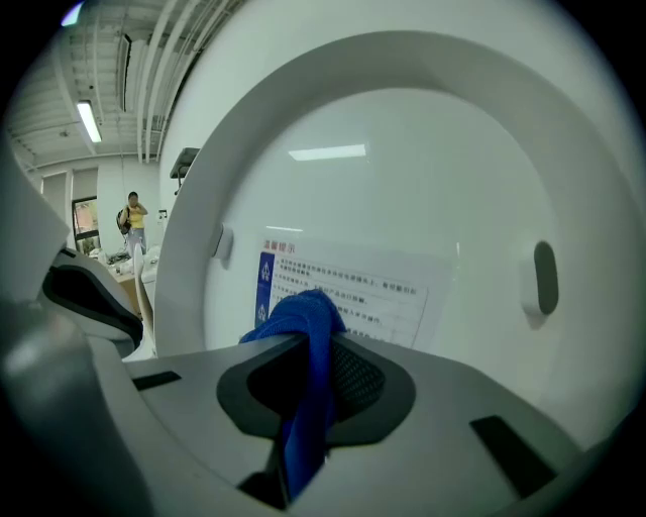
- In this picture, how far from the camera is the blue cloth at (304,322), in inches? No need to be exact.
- ~4 in
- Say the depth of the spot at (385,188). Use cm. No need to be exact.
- ~9 cm
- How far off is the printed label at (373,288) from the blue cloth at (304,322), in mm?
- ~51 mm
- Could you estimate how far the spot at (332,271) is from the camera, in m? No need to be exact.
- ~0.10 m
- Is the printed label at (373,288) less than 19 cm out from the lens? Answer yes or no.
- Yes
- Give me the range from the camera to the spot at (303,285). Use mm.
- ~114 mm
